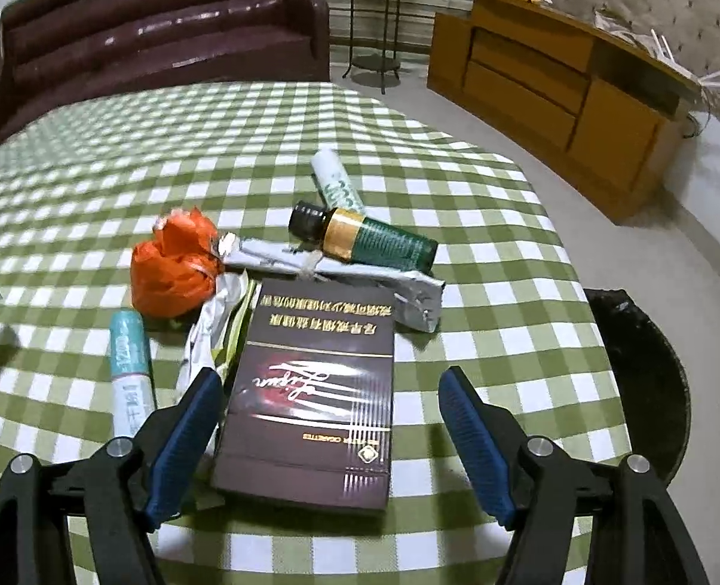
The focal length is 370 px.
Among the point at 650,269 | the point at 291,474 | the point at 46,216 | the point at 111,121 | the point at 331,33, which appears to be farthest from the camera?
the point at 331,33

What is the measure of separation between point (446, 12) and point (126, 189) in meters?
2.012

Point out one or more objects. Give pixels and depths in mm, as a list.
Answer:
- silver foil wrapper [334,272]: 153 mm
- dark maroon cigarette box [308,403]: 104 mm
- orange bag [174,277]: 126 mm
- green bottle [368,241]: 155 mm
- black bin [643,373]: 295 mm
- white tube [338,181]: 194 mm

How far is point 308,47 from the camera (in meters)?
1.433

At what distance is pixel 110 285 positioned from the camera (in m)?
0.157

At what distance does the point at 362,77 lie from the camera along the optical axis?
175.4 cm

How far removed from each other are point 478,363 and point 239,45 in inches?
69.01

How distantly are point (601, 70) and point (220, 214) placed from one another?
4.640ft

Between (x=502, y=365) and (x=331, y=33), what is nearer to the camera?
(x=502, y=365)

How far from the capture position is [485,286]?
0.168m

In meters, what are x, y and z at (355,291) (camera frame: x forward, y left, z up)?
(0.133, 0.001, 0.000)

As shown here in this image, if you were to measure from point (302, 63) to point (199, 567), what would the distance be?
1832 mm

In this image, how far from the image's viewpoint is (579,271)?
0.968 m

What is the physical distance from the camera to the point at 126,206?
0.197 meters

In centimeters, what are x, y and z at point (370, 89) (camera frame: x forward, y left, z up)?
(170.8, -6.8, 104.6)

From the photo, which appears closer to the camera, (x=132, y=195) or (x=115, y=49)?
(x=132, y=195)

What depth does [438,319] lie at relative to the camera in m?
0.147

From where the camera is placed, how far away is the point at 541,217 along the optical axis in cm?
20.6
